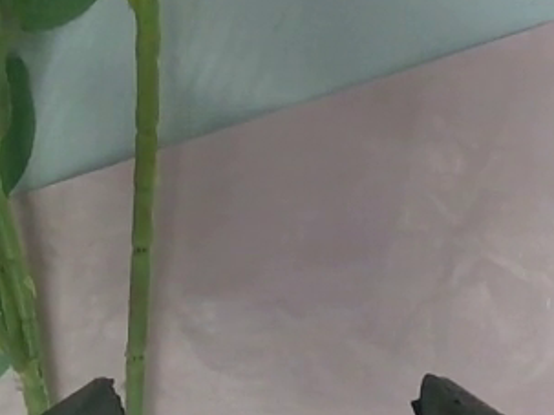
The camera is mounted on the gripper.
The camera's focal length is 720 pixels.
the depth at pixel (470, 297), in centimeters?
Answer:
17.7 cm
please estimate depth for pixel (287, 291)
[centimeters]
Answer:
17.7 cm
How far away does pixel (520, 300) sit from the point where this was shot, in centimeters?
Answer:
17.7 cm
